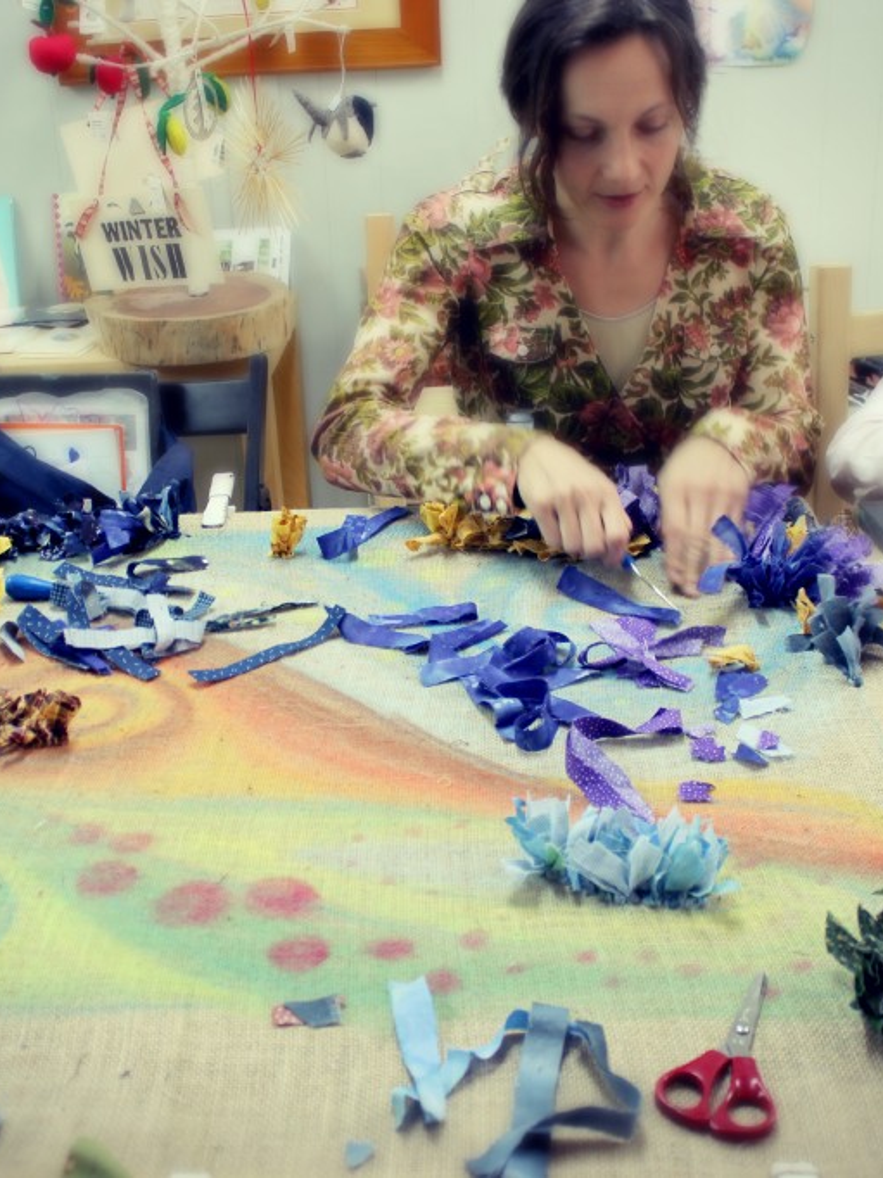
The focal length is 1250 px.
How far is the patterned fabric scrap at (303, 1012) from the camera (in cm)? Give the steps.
Opposite edges: (271, 1019), (344, 1009)
Physical size parallel to the image plane ≈ 4.2 cm
Apparent size = √((344 − 271)² + (1019 − 1009)²) = 74 px
Distance = focal length × physical size ÷ apparent size = 1250 × 4.2 ÷ 74 = 70.9 cm
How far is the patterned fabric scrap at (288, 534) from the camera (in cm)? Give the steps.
Opposite edges: (288, 509), (288, 559)
Physical size parallel to the image plane ≈ 5.4 cm
Apparent size = 559 − 509 = 50 px
Distance = focal length × physical size ÷ apparent size = 1250 × 5.4 ÷ 50 = 135.0 cm
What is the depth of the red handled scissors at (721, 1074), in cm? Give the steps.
Opposite edges: (756, 976), (756, 1142)
Physical size parallel to the image plane ≈ 8.6 cm
Apparent size = 1142 − 976 = 166 px
Distance = focal length × physical size ÷ apparent size = 1250 × 8.6 ÷ 166 = 64.8 cm
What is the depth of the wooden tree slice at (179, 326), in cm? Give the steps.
Opposite edges: (94, 332), (296, 312)
Physical size parallel to the image plane ≈ 33.7 cm
Apparent size = √((296 − 94)² + (332 − 312)²) = 203 px
Distance = focal length × physical size ÷ apparent size = 1250 × 33.7 ÷ 203 = 207.5 cm
